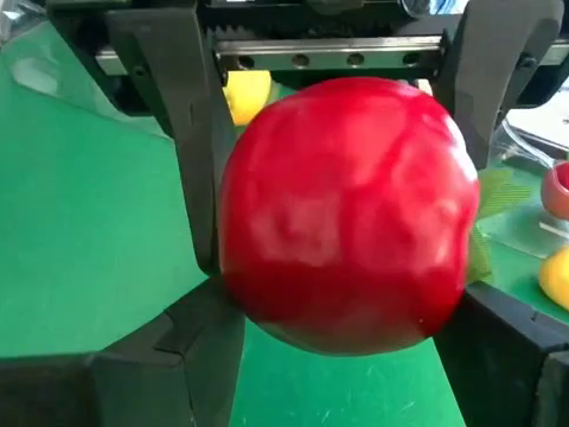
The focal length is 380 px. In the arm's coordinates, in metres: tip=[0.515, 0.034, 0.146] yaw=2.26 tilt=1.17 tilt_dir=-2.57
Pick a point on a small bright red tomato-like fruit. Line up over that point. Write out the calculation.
Small bright red tomato-like fruit: pixel (351, 183)
Going straight down, the gripper lands at: (348, 277)
Gap right in the picture ≈ -0.015 m
Gap up in the picture ≈ -0.010 m (as if seen from straight overhead; perspective puts the point's pixel above the landing spot)
Picture right, in the arm's axes = (cos(yaw), sin(yaw)) = (cos(2.26), sin(2.26)) = (-0.636, 0.772)
Picture up, in the arm's axes = (-sin(yaw), cos(yaw)) = (-0.772, -0.636)
Move = gap right · picture right + gap up · picture up = -0.015 · (-0.636, 0.772) + (-0.010) · (-0.772, -0.636) = (0.017, -0.005) m
Target = tip + move = (0.515, 0.034) + (0.017, -0.005) = (0.532, 0.029) m
Length of the move = √(0.017² + (-0.005)²) = 0.018 m
Lined up before the move (within 0.02 m)? 0.018 < 0.02, so yes
